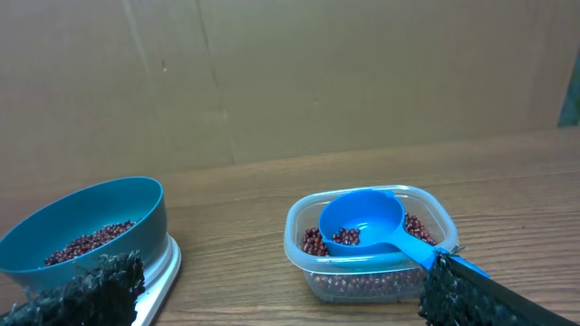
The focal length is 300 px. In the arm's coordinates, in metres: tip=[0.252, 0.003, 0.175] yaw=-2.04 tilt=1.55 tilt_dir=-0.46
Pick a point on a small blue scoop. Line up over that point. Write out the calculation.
Small blue scoop: pixel (367, 211)
Spot straight below the gripper: below the picture
Gap right in the picture: about 0.070 m
Gap up in the picture: about 0.211 m
Picture right, in the arm's axes = (cos(yaw), sin(yaw)) = (cos(-2.04), sin(-2.04)) = (-0.452, -0.892)
Picture up, in the arm's axes = (-sin(yaw), cos(yaw)) = (0.892, -0.452)
Move = gap right * picture right + gap up * picture up = 0.070 * (-0.452, -0.892) + 0.211 * (0.892, -0.452) = (0.157, -0.158) m
New position = tip + move = (0.252, 0.003) + (0.157, -0.158) = (0.409, -0.155) m
Distance to move = sqrt(0.157^2 + (-0.158)^2) = 0.223 m
Lined up before moving (within 0.02 m)? 0.223 >= 0.02, so no
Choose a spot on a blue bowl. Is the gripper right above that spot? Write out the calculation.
Blue bowl: pixel (121, 199)
Spot straight below the gripper: below the picture
Gap right in the picture: about -0.250 m
Gap up in the picture: about 0.268 m
Picture right, in the arm's axes = (cos(yaw), sin(yaw)) = (cos(-2.04), sin(-2.04)) = (-0.452, -0.892)
Picture up, in the arm's axes = (-sin(yaw), cos(yaw)) = (0.892, -0.452)
Move = gap right * picture right + gap up * picture up = -0.250 * (-0.452, -0.892) + 0.268 * (0.892, -0.452) = (0.352, 0.102) m
New position = tip + move = (0.252, 0.003) + (0.352, 0.102) = (0.604, 0.105) m
Distance to move = sqrt(0.352^2 + 0.102^2) = 0.366 m
Lined up (within 0.02 m)? 0.366 >= 0.02, so no
